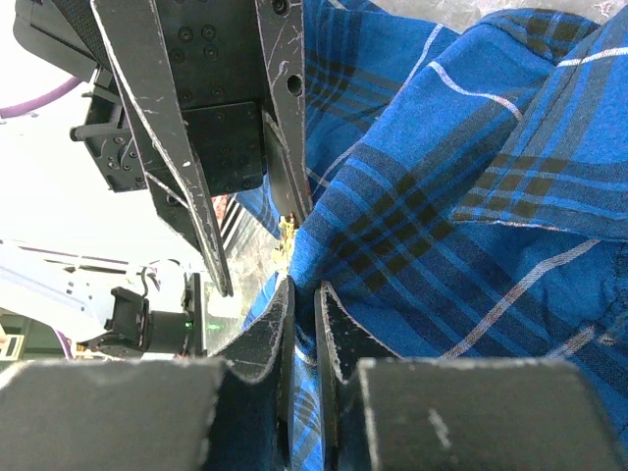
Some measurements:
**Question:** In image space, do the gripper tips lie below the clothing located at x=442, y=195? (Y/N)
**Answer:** Y

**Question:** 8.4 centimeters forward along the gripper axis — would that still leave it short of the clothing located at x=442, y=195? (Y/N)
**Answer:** N

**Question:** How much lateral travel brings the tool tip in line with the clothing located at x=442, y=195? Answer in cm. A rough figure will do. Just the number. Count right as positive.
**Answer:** 6

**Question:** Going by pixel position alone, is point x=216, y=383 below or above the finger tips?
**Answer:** below

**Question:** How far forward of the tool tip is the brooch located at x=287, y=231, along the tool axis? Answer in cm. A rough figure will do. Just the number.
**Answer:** 3

